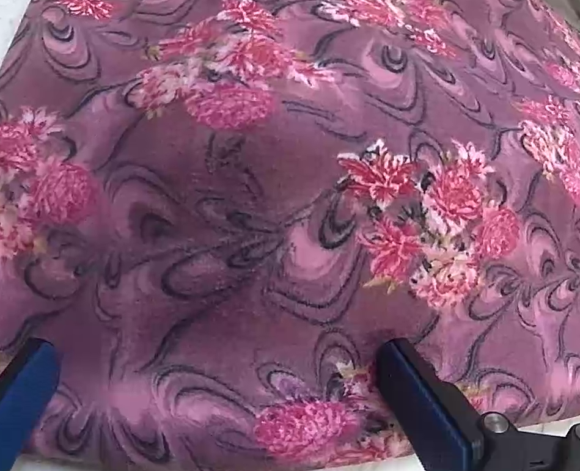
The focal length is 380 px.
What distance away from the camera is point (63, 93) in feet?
0.368

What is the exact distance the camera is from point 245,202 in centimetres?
11.3

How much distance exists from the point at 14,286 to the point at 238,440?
8.4cm

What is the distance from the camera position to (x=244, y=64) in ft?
0.403

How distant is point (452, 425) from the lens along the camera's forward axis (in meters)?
0.073

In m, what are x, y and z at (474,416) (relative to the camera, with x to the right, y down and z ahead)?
(0.046, 0.042, 0.074)

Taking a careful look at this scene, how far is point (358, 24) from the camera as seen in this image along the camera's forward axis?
0.470 feet

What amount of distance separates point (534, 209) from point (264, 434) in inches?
5.33

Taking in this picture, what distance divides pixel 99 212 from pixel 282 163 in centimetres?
5.9

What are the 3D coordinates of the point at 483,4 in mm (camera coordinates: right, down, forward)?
(121, -133, 170)

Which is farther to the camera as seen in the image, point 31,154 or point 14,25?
point 14,25

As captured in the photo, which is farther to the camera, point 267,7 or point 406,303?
point 267,7

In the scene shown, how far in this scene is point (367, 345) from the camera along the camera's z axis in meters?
0.111

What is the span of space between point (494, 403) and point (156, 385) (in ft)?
0.380

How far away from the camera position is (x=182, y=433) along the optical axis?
0.304ft

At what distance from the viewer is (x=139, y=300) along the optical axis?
4.05 inches

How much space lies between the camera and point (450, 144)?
132mm

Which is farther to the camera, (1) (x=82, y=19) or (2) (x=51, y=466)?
(1) (x=82, y=19)

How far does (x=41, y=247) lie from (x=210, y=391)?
0.070m

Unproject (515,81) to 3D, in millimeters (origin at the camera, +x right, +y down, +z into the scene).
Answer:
(121, -77, 158)

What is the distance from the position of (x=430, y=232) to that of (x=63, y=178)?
0.123 metres
